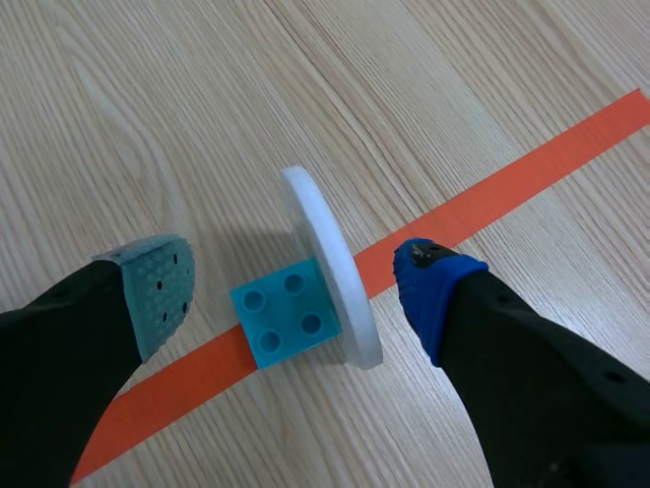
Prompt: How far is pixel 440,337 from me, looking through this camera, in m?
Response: 0.113

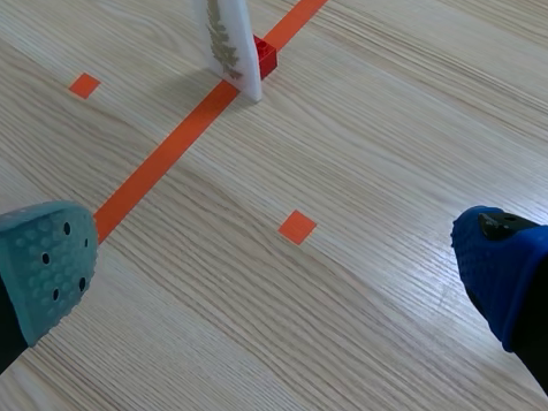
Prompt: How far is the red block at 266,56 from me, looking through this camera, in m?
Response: 0.360

